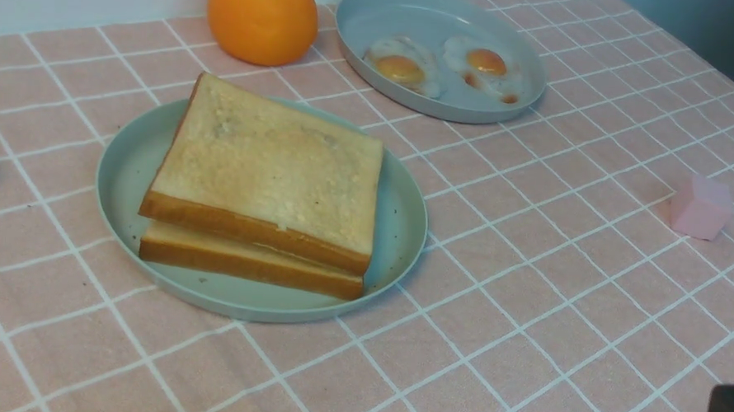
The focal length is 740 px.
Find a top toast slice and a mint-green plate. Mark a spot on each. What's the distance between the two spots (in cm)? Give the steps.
Top toast slice: pixel (267, 176), depth ≈ 45.5 cm
Mint-green plate: pixel (249, 300), depth ≈ 43.5 cm
Gap in the image plane ≈ 7.4 cm
Depth gap = 45.5 - 43.5 = 2.0 cm
Distance = sqrt(gap in the image plane^2 + depth gap^2) = sqrt(7.4^2 + 2.0^2) = 7.7 cm
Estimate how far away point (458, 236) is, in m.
0.567
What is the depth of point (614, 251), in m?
0.630
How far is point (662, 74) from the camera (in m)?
0.903
